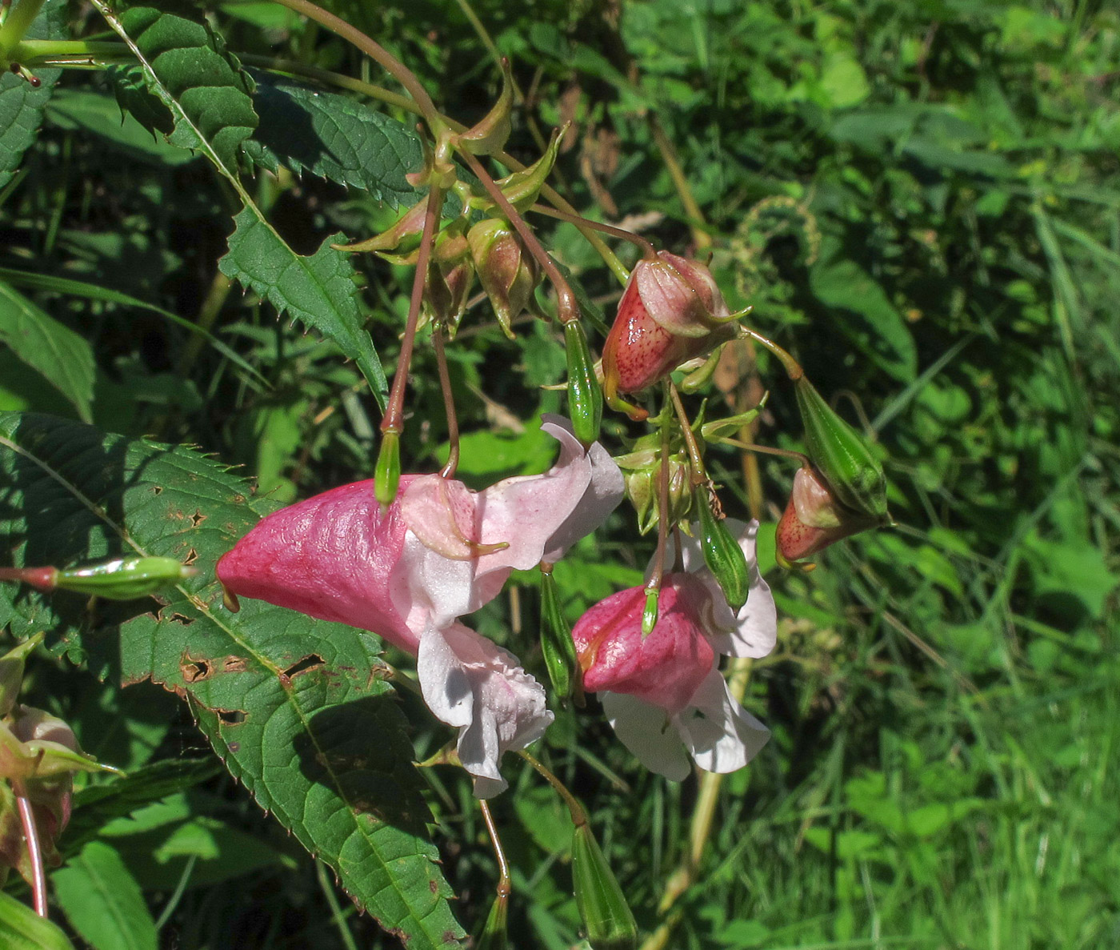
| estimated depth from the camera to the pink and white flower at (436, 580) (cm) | 14 |
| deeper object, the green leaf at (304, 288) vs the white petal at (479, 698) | green leaf |
